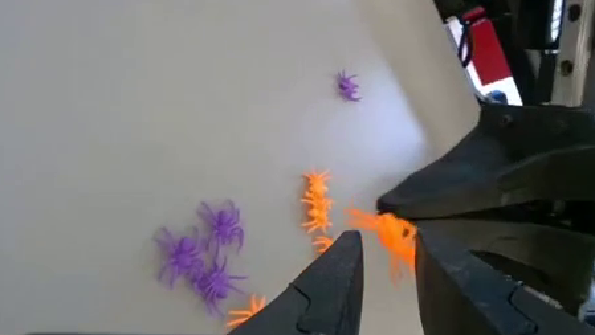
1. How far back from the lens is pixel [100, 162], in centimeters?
21.3cm
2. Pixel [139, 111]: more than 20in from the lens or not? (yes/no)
No
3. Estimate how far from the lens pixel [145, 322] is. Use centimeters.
20.8cm
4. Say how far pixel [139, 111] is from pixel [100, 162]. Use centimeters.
3.6cm
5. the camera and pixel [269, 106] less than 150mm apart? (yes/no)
No
